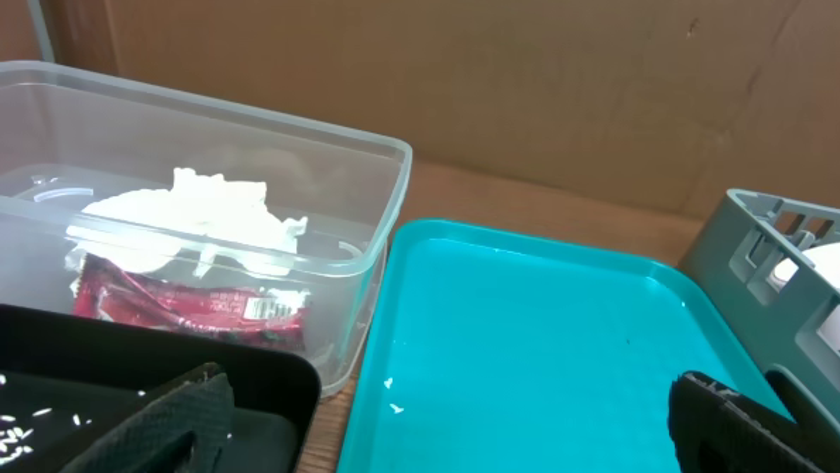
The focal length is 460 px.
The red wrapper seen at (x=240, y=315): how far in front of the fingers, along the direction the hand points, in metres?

0.127 metres.

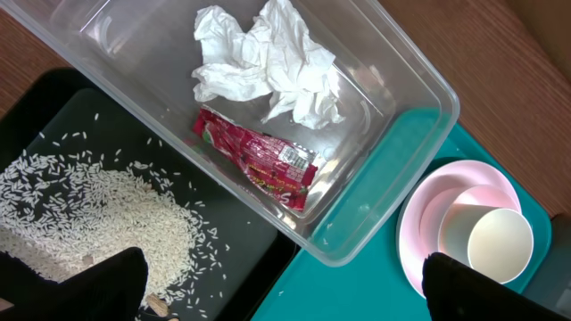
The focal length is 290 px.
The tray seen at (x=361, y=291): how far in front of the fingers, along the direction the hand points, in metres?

0.178 metres.

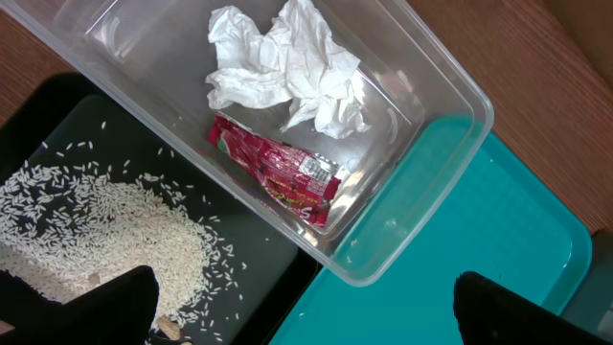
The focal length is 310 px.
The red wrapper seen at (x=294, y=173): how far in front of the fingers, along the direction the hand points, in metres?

0.203 metres.

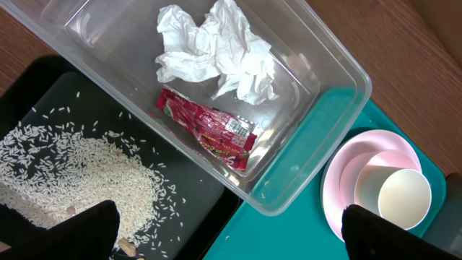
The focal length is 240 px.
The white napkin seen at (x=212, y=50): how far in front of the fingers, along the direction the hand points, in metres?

0.205 metres.

